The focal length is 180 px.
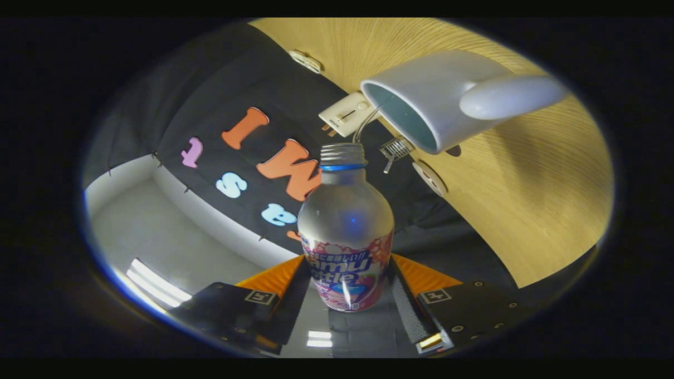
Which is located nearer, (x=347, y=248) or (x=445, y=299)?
(x=445, y=299)

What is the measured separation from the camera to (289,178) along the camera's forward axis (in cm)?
101.0

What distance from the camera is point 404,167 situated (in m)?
1.039

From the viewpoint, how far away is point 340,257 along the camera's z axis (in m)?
0.102

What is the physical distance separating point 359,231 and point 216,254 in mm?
1988

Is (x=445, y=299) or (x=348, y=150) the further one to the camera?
(x=348, y=150)

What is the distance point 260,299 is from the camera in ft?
0.227

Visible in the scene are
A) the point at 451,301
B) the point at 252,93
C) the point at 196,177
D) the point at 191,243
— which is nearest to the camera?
the point at 451,301

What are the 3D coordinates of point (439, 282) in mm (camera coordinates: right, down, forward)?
(63, 66, 85)

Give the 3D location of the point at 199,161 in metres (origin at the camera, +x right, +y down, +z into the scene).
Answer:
(-0.837, -0.202, 0.863)

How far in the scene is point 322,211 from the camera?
10.3cm

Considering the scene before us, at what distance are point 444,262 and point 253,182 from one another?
1.369 meters

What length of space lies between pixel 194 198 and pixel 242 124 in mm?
942

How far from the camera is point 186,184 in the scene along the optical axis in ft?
3.099

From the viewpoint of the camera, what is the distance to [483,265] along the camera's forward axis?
770mm

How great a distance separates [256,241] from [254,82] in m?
1.472

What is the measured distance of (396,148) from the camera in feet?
2.157

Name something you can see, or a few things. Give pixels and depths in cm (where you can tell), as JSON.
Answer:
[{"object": "wooden table", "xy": [539, 211]}, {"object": "thin clear stream", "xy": [366, 121]}, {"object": "bottle", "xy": [347, 238], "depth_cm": 9.8}]
